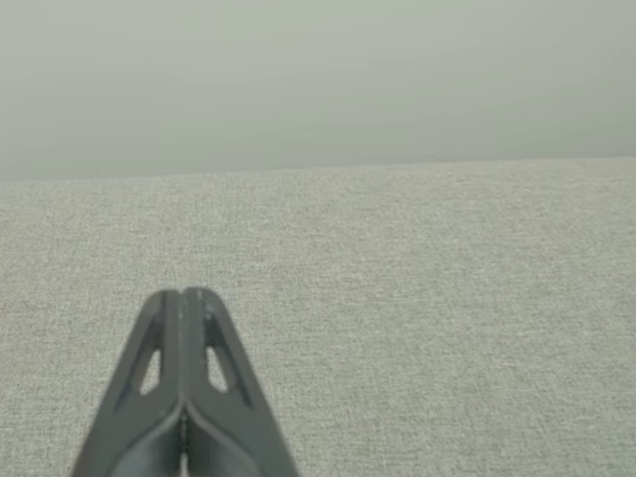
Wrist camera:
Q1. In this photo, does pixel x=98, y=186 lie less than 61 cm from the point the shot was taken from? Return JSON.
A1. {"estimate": true}

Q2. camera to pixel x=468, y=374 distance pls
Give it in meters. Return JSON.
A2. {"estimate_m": 0.303}

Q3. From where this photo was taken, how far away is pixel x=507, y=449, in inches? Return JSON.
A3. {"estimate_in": 10.7}

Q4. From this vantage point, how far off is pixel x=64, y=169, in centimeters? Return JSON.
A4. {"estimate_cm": 69.4}

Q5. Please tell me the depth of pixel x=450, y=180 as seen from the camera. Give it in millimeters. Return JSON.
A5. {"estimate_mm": 466}

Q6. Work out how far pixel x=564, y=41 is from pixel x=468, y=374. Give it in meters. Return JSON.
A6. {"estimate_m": 0.490}

